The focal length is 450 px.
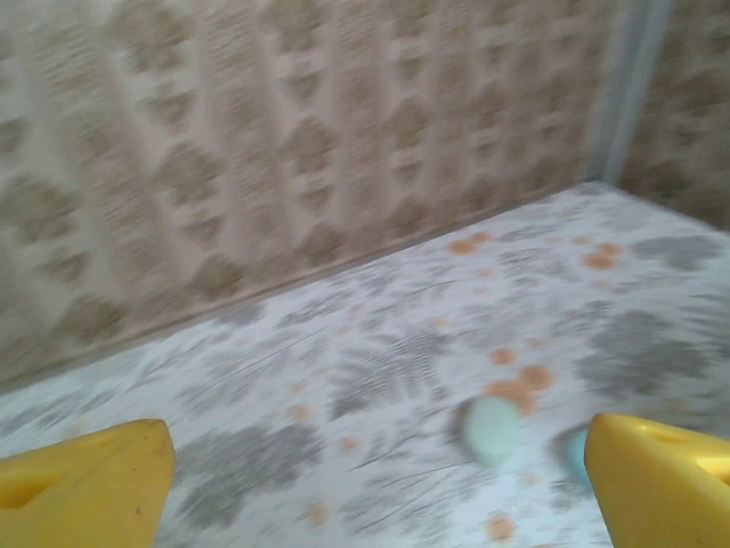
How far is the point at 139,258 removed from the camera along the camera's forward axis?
488 mm

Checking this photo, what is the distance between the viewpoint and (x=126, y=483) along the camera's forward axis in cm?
7.2

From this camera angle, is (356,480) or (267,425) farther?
(267,425)

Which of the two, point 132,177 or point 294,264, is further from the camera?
point 294,264

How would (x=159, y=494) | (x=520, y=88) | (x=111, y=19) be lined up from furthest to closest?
(x=520, y=88), (x=111, y=19), (x=159, y=494)

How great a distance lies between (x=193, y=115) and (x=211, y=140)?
3.1 centimetres

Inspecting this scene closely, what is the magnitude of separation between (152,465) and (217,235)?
1.541ft

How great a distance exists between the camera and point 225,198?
1.658 ft

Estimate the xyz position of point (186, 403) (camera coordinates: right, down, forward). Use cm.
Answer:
(-17.4, 12.3, 42.1)

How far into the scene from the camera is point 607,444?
8.2 cm

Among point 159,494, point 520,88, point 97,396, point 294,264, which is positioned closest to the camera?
point 159,494

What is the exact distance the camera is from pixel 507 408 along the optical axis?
0.375 meters

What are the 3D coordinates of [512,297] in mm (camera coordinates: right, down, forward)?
(173, 27, 535)

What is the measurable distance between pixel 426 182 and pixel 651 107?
1.376 ft

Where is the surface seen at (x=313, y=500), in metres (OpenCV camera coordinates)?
(-0.043, 0.174, 0.341)

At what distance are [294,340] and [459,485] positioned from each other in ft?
0.746

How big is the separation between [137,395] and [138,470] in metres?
0.410

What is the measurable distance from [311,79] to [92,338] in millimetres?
384

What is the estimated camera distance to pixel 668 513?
0.065 m

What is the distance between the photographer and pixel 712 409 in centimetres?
39.5

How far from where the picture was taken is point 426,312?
51.8 cm

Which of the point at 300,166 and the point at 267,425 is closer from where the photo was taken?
the point at 267,425

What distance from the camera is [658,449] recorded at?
71mm
